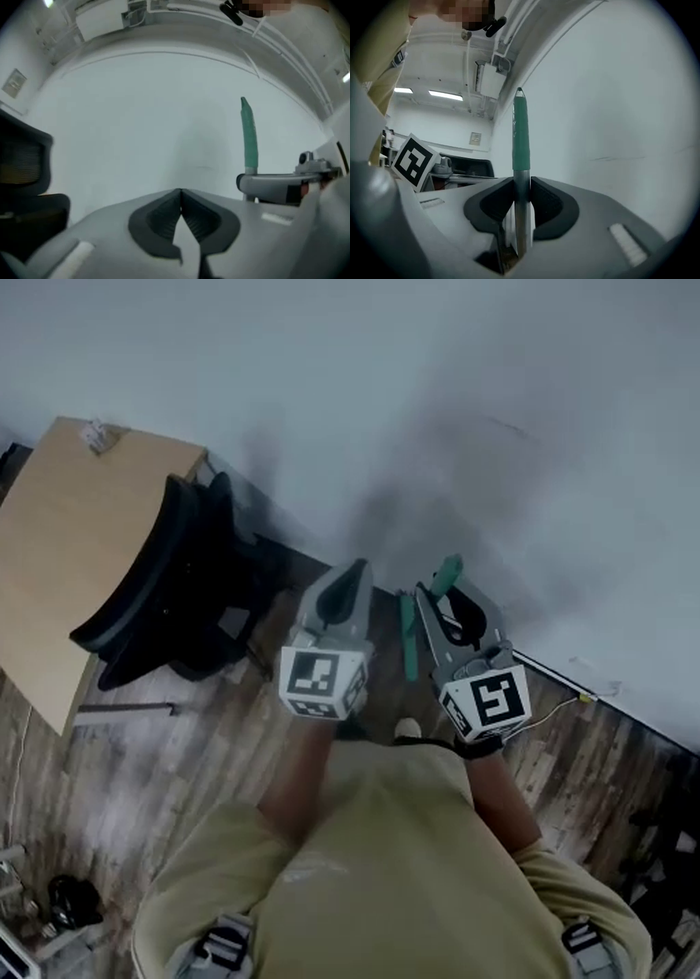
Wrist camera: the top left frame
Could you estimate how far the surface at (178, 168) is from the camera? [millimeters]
373 millimeters

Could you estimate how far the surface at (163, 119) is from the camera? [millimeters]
446 millimeters

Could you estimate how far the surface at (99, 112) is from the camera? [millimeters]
462 millimeters

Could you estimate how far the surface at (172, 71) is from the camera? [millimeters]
577 millimeters

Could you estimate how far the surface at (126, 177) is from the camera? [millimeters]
356 millimeters

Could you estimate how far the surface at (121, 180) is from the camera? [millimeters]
352 millimeters

